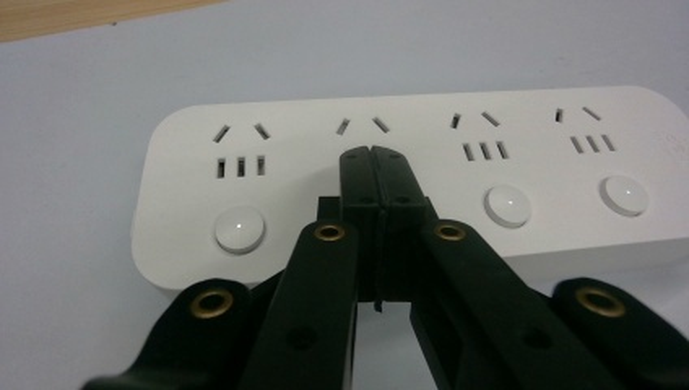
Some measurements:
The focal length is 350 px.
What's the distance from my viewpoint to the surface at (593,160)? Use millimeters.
Close to 126 millimeters.
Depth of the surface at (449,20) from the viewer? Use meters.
Roughly 0.215 meters.
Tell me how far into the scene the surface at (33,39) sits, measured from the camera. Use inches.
7.2 inches, roughly.
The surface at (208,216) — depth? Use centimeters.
It's 10.5 centimeters away.
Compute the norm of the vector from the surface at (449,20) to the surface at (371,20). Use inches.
About 1.9 inches apart.
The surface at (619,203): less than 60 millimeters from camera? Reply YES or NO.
NO
